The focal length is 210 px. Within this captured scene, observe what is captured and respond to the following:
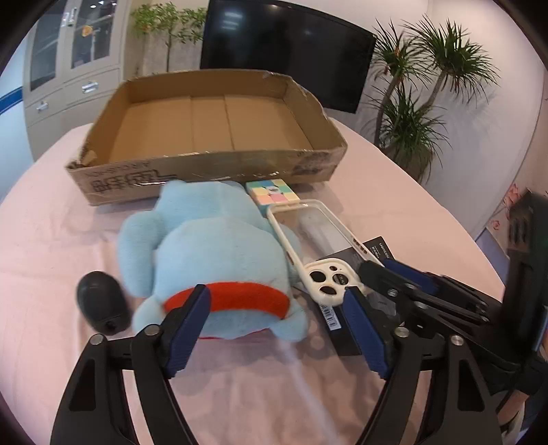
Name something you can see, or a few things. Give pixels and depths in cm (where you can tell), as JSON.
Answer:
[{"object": "pastel puzzle cube", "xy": [272, 191]}, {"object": "black computer mouse", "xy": [99, 301]}, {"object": "empty cardboard box", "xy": [206, 137], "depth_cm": 37.8}, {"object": "blue plush toy", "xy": [212, 253], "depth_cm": 15.3}]

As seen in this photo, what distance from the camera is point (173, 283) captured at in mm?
142

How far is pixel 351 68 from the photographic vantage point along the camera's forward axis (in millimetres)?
1091

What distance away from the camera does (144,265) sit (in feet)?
0.513

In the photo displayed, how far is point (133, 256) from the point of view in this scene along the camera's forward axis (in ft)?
0.504

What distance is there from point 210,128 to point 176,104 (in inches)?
5.56

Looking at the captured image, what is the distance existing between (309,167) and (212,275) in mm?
252

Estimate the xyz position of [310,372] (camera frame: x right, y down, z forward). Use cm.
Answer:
(3.4, 13.7, 17.2)

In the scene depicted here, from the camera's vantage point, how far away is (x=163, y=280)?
145 mm

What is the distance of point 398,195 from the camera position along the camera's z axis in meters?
0.481

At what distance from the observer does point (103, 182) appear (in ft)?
0.757

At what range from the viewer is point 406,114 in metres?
1.145

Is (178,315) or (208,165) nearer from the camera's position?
(178,315)

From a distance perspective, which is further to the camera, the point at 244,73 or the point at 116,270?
the point at 244,73

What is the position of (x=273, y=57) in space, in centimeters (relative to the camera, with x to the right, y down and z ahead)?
(-0.9, -103.6, 95.7)

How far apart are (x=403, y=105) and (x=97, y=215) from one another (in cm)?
174.8

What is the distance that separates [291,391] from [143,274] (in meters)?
0.169

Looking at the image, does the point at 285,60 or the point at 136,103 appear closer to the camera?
the point at 136,103
